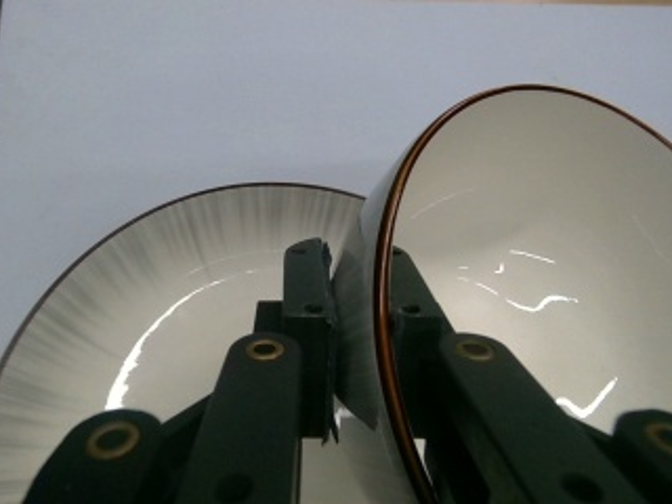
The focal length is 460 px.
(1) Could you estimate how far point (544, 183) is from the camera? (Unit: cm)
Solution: Point (544, 183) has a depth from the camera of 11.3 centimeters.
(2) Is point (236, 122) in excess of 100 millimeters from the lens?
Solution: yes
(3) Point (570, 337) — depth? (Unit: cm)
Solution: Point (570, 337) lies at roughly 12.7 centimeters from the camera.
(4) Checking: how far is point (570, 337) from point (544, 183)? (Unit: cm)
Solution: As the crow flies, point (570, 337) to point (544, 183) is 4.3 centimeters.
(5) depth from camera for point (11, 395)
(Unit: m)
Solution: The depth of point (11, 395) is 0.122 meters.
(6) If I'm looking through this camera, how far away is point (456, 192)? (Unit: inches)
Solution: In camera coordinates, point (456, 192) has a depth of 4.6 inches.
